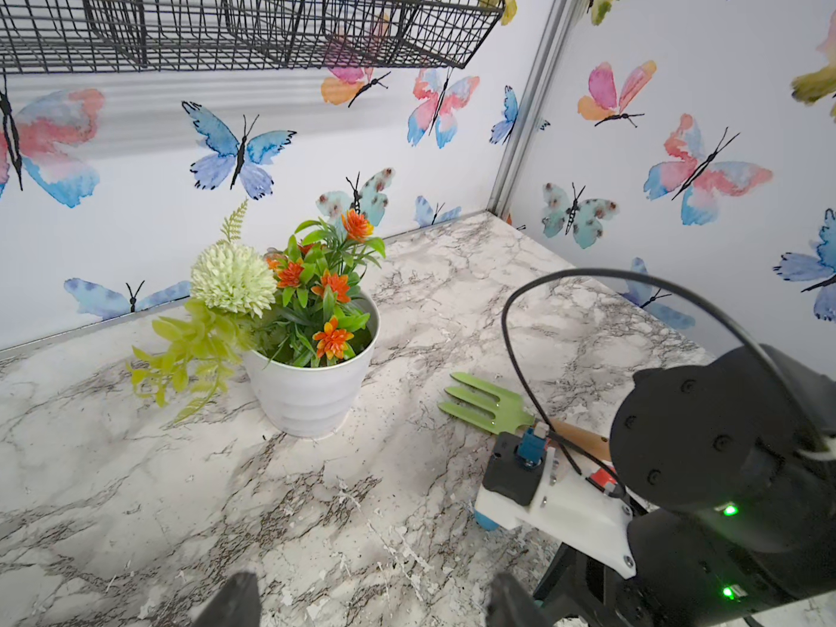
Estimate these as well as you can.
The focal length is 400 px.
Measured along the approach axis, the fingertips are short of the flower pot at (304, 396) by 0.231 m.
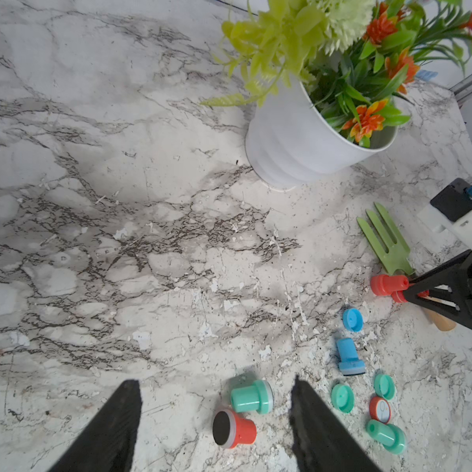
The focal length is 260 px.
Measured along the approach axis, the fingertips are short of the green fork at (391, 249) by 0.275 m.
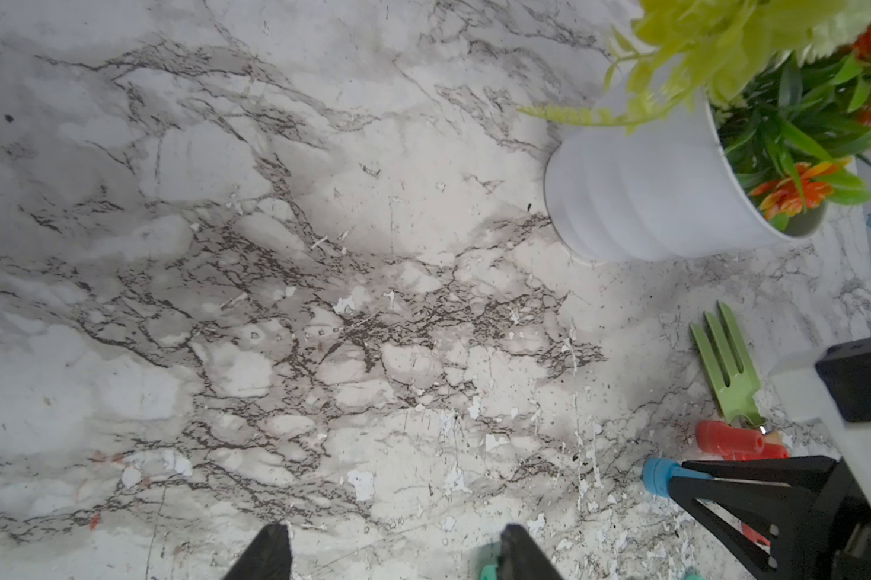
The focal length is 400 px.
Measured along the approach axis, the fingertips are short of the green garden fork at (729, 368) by 0.239 m.
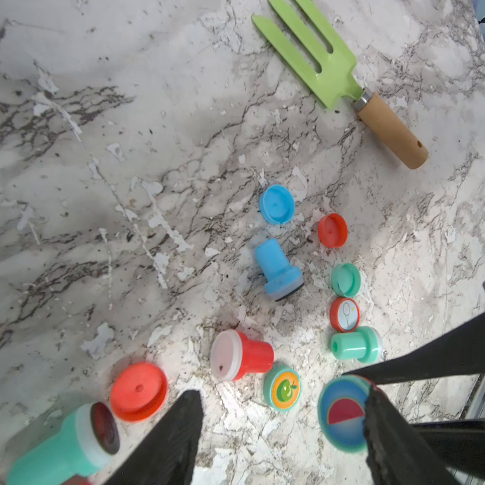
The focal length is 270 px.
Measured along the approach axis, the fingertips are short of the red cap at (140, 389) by 0.033 m.
